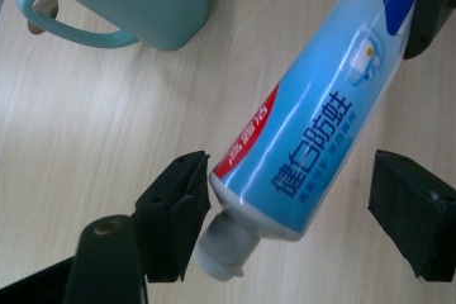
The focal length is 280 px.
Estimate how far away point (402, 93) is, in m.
0.179
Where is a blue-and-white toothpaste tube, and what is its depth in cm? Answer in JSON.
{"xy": [275, 172], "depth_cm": 7.0}
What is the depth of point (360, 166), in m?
0.179
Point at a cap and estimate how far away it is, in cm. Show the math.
Location: (227, 243)
Opposite edges: (209, 274), (242, 226)
Size in pixels = sqrt((242 - 209)**2 + (274 - 226)**2) = 58 px
Actual size ~ 1.9 cm
Depth = focal length * actual size / size in pixels = 280 * 1.9 / 58 = 9.2 cm
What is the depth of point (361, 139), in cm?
18.2
